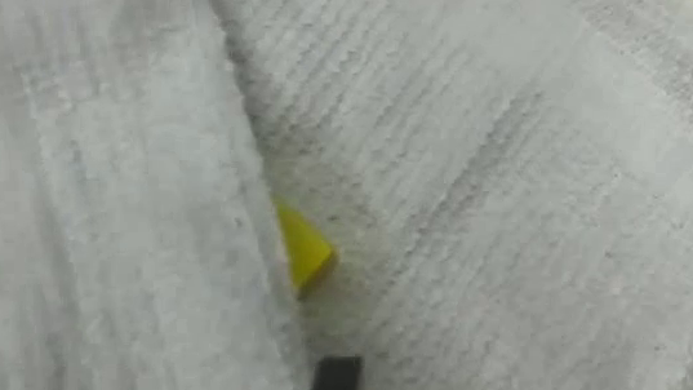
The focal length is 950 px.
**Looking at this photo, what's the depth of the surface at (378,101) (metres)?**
0.240 m

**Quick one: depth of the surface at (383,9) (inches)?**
9.7 in

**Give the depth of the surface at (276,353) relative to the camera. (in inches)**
8.5 in

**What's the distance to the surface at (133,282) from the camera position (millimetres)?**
230 mm

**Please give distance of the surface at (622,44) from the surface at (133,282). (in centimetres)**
13.6 cm

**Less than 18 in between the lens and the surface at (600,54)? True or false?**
true

